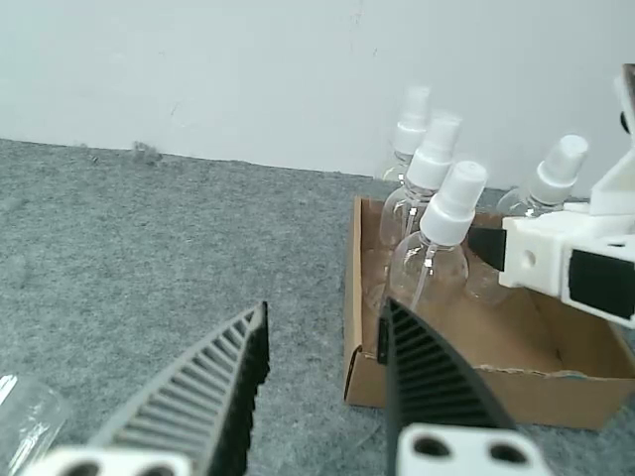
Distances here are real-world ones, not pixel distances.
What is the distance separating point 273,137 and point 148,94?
0.146m

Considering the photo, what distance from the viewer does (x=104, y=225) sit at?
42.5cm

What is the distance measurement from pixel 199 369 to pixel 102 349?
0.796ft

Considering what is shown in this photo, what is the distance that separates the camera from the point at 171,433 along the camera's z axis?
82 mm

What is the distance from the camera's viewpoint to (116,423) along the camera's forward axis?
0.084 m

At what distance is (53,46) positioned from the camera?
481 mm

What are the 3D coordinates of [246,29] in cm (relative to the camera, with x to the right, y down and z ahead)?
(-7.0, -21.5, 45.6)

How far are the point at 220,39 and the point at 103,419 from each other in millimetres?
373

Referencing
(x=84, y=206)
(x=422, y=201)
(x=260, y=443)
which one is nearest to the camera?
(x=260, y=443)

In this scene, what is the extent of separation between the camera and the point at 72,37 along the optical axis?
0.474 metres

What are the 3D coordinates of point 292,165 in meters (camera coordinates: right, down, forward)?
(-0.029, -0.092, 0.542)

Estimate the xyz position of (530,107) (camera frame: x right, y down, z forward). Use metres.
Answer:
(0.232, -0.144, 0.485)

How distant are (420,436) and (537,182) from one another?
28.5cm

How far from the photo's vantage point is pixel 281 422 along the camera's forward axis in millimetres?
267

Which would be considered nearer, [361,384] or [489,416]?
[489,416]

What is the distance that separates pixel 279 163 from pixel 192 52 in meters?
0.151

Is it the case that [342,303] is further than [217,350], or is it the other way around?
[342,303]

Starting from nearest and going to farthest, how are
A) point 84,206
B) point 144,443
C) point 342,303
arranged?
point 144,443 → point 342,303 → point 84,206

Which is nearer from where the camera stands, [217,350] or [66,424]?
[217,350]

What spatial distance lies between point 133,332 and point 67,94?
0.339 metres

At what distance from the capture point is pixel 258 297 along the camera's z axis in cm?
35.9

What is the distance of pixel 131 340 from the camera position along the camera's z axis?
12.36 inches

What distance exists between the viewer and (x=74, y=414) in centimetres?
26.3
